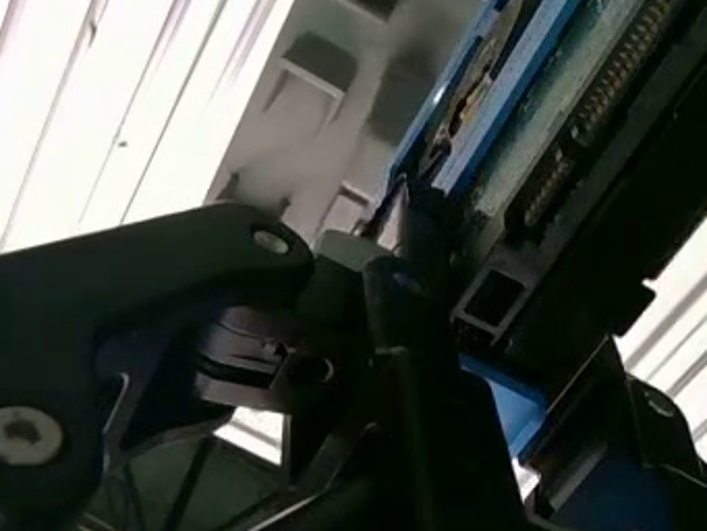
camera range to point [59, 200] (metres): 0.545
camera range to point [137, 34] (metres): 0.487
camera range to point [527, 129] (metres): 0.140
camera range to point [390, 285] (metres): 0.119
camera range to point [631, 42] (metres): 0.116
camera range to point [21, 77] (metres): 0.509
